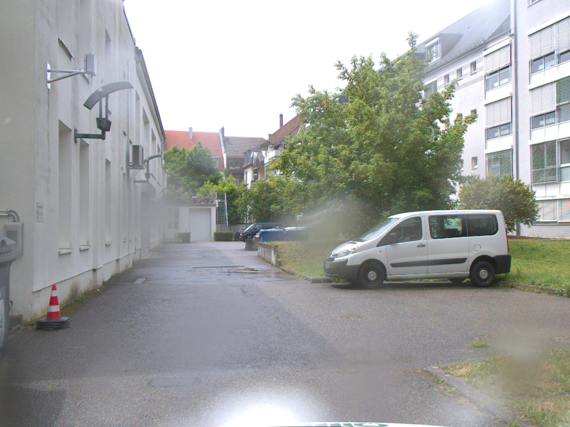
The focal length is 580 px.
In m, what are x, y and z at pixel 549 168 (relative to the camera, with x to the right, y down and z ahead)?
(14.68, -2.37, 31.28)

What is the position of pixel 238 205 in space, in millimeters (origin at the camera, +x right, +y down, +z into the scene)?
(-5770, -891, 71915)

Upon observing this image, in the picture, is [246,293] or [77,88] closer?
[77,88]

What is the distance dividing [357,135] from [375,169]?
5.88 ft

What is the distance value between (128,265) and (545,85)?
24.2m

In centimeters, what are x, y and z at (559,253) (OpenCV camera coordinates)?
(921, 130, 1889)

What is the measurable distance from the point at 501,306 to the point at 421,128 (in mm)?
12767

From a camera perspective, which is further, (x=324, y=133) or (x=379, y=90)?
(x=324, y=133)

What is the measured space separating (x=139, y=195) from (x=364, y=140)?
11.2m

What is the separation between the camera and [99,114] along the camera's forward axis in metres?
14.4

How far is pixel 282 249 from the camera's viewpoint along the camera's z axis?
77.7ft

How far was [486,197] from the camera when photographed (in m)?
29.0

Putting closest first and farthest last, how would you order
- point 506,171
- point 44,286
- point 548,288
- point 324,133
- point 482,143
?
point 44,286 → point 548,288 → point 324,133 → point 506,171 → point 482,143

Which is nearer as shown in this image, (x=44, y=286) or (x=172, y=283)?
(x=44, y=286)

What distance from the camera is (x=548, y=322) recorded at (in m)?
8.16

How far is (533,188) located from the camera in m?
28.2

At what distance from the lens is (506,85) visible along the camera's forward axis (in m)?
35.0

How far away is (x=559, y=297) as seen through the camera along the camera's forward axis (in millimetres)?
11363

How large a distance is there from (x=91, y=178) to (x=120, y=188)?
16.0 feet

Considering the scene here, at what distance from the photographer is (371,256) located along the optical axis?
14.3 metres

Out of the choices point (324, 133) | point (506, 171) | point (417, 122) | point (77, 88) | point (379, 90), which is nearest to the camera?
point (77, 88)

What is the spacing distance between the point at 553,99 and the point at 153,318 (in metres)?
28.5

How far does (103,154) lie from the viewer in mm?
15450
